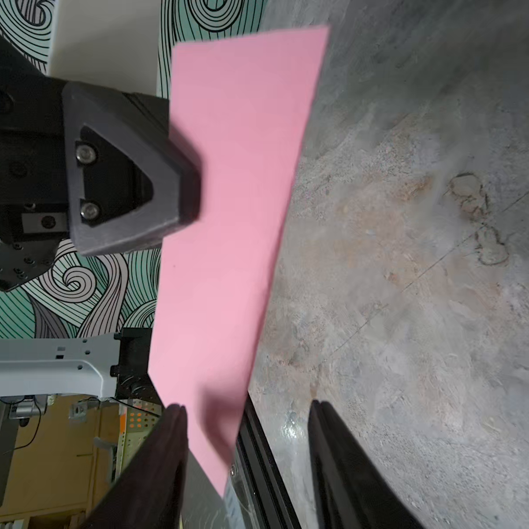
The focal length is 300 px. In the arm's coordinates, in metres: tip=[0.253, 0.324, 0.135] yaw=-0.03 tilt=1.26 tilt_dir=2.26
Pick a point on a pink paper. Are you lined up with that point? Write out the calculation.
Pink paper: at (242, 83)
Spot straight below the gripper: (481, 411)
Offset right in the picture ≈ 0.048 m (measured in the arm's xy plane; from this camera angle, the point appears left of the landing spot)
Offset up in the picture ≈ 0.076 m
Picture right, in the arm's axes = (cos(yaw), sin(yaw)) = (cos(-0.03), sin(-0.03)) = (1.000, -0.030)
Picture up, in the arm's axes = (-sin(yaw), cos(yaw)) = (0.030, 1.000)
Move = offset right · picture right + offset up · picture up = 0.048 · (1.000, -0.030) + 0.076 · (0.030, 1.000) = (0.050, 0.075) m
New position = tip + move = (0.253, 0.324) + (0.050, 0.075) = (0.303, 0.399) m
Distance to move = √(0.050² + 0.075²) = 0.090 m
Lined up (within 0.02 m)? 0.090 ≥ 0.02, so no
